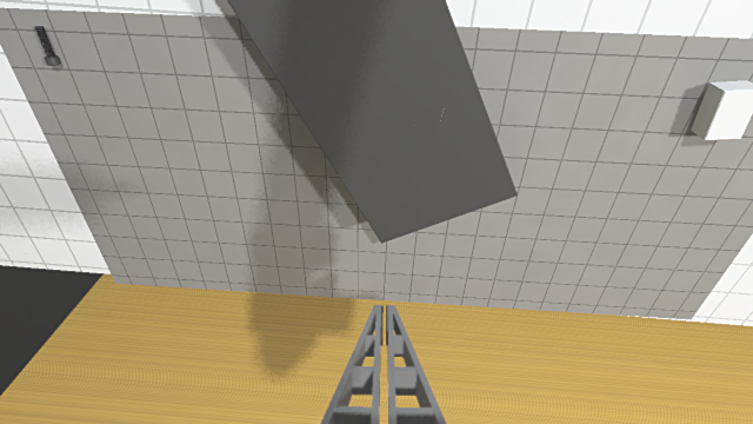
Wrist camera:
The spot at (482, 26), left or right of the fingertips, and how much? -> right 67 mm
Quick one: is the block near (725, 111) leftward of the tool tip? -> no
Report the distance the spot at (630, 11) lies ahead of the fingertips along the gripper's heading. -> 173 mm
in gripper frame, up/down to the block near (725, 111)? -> up 58 mm
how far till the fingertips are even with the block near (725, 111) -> 169 mm
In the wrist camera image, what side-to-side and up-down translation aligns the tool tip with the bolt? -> left 250 mm; up 101 mm
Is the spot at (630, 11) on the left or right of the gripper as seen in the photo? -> right
